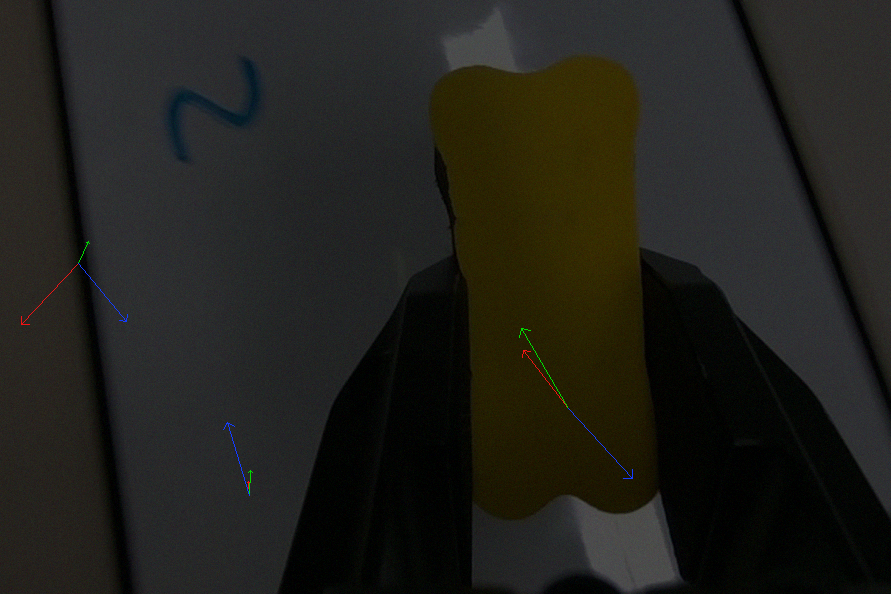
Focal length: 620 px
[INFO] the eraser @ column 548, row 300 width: 2.4cm
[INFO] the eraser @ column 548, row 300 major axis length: 6.1cm
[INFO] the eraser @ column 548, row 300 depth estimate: 8.4cm
